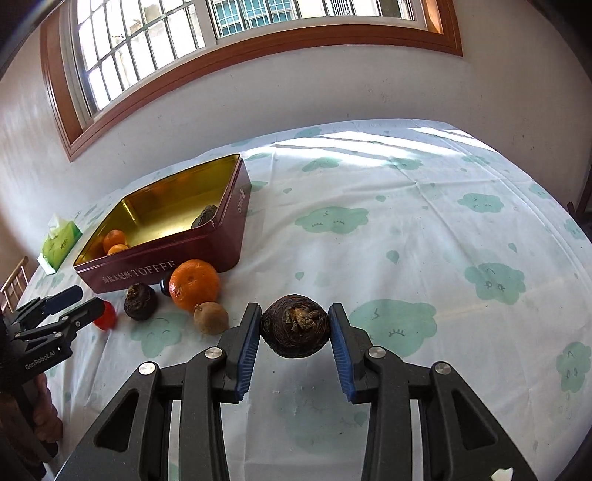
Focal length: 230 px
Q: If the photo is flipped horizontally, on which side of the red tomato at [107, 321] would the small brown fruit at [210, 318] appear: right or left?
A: left
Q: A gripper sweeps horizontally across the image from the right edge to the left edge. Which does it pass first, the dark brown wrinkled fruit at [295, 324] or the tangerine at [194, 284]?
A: the dark brown wrinkled fruit
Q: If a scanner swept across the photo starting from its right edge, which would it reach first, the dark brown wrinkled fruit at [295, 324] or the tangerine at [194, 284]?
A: the dark brown wrinkled fruit
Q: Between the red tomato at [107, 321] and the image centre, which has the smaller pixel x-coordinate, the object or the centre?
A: the object
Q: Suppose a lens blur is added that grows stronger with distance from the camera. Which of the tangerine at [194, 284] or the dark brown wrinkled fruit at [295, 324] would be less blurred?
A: the dark brown wrinkled fruit
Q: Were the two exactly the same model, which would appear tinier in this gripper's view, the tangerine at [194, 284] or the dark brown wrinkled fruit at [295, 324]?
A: the tangerine
